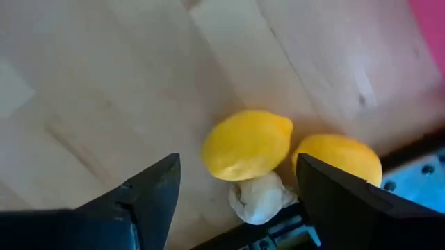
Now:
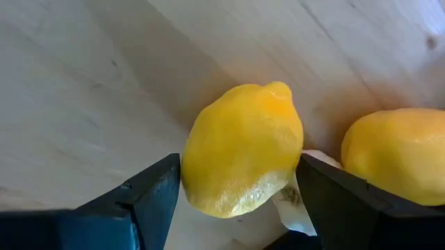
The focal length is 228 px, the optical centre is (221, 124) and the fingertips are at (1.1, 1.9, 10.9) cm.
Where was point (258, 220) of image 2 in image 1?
[223, 204]
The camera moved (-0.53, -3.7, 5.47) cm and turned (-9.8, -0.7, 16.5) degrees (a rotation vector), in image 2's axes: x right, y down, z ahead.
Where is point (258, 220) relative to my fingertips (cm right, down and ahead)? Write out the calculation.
Same point in image 1: (223, 204)
Lens distortion: small
Corrected for the turn = (223, 204) rotated by (9.8, 0.7, -16.5) degrees = (242, 159)
Shift in y = 159 - 220 = -61 px
Pixels from centre = 159 - 124 = 35 px
Depth = (focal length * move down - pixels from centre * move ahead) / shift = (228 * (-3.7) - 35 * 5.47) / (-61) = (-843.6 - 191.45) / (-61) = -1035.05 / (-61) = 17.0 cm
Right of the camera = (x - centre x) * depth / focal length = (258 - 221) * 17.0 / 228 = 2.8 cm
Down from the camera = (y - centre y) * depth / focal length = (220 - 124) * 17.0 / 228 = 7.2 cm
From the fingertips = (right, down, depth) - fingertips = (2.8, 7.2, 17.0) - (1.1, 1.9, 10.9) = (1.7, 5.3, 6.1) cm
Between the fingers? no
